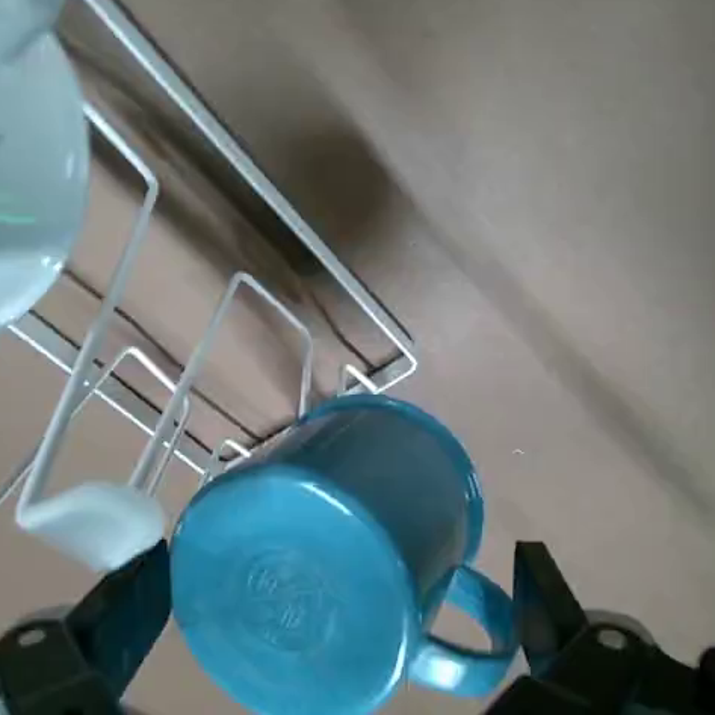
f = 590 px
how far till the fingertips are even with the cup rack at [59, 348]
Give it in millimeters. Along where the gripper points, the separation between its tips and the cup rack is 120 millimetres.
What up/down adjustment of the end effector, in its own frame, centers it on the cup rack in millimeters? The TCP, moving up or down in the tool frame to center on the cup rack, needs to go 41 millimetres up.
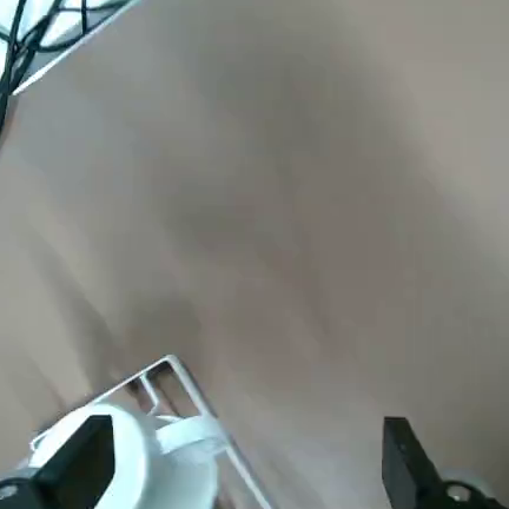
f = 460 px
how far till the fingertips are even with the white cup
Give it in millimeters. Along where the gripper points, the separation between its tips and the white cup is 51 millimetres.
What up/down adjustment of the end effector, in its own frame, centers it on the white cup in millimeters? The TCP, moving up or down in the tool frame to center on the white cup, needs to go 38 millimetres down.
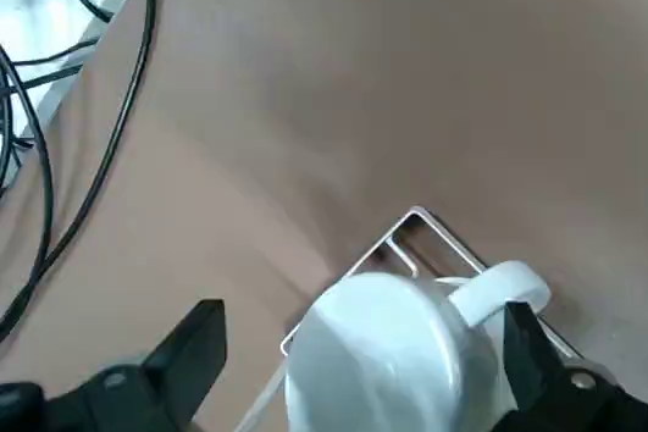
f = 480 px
What up/down adjustment of the end effector, in its own frame, centers it on the white cup in millimeters? The TCP, moving up or down in the tool frame to center on the white cup, needs to go 8 millimetres down.
